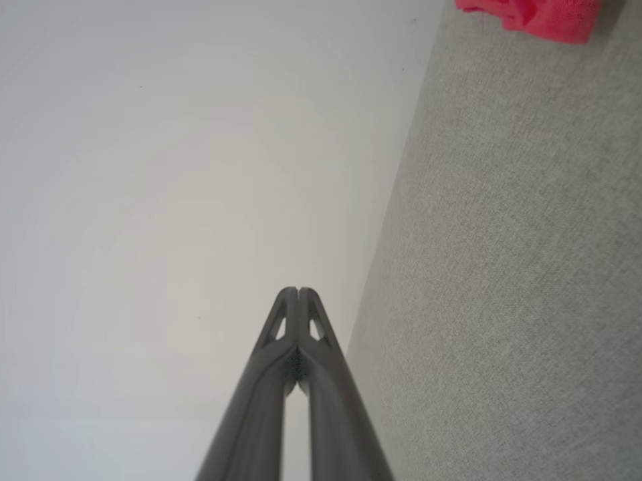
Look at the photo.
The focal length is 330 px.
Tell me which of the surface at column 604, row 304 and the surface at column 307, row 127 is more distant from the lens.
the surface at column 307, row 127
Tell me which of the surface at column 121, row 294 and the surface at column 509, row 133 is more distant from the lens.
the surface at column 121, row 294
Tell me which of the surface at column 42, row 228 and the surface at column 81, row 101 is more distant from the lens.
the surface at column 42, row 228
Where along the depth axis is the surface at column 501, row 407, counting from the camera?
184 millimetres
